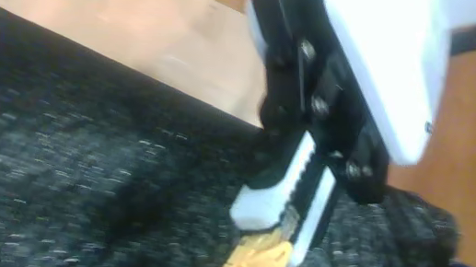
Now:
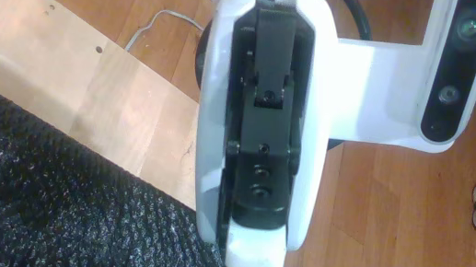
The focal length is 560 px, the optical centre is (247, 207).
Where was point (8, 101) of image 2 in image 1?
[173, 88]
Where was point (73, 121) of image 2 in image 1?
[238, 106]
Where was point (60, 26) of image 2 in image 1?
[221, 23]
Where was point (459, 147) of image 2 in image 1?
out of view
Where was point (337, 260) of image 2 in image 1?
out of view
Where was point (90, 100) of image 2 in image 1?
[252, 85]
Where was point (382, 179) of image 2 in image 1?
out of view
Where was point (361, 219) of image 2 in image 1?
out of view
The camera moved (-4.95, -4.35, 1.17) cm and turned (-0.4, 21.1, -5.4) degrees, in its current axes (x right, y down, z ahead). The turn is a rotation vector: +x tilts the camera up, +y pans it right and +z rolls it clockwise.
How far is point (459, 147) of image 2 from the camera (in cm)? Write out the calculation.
Same point in image 1: out of view, so can't triangulate
Depth ~ 292.2 cm
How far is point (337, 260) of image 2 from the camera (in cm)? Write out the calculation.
Same point in image 1: out of view, so can't triangulate
Depth ~ 206.4 cm
